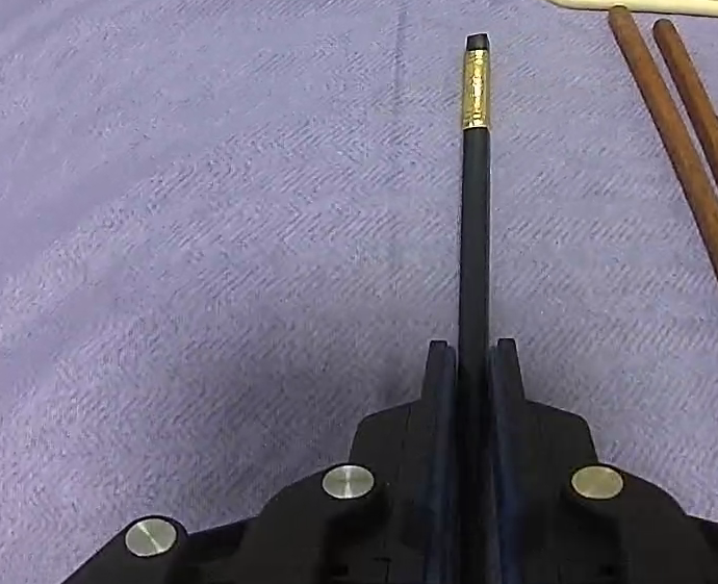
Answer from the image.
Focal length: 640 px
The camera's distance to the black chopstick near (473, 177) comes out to 15.3 cm.
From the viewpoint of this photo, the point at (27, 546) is 11.2 cm away.
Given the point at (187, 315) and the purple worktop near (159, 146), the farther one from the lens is the purple worktop near (159, 146).
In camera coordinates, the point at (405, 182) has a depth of 15.4 cm.
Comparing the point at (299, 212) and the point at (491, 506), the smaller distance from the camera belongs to the point at (491, 506).
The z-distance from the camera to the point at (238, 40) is 18.2 cm.
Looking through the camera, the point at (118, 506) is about 11.7 cm away.
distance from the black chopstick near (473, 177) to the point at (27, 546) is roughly 13.4 cm
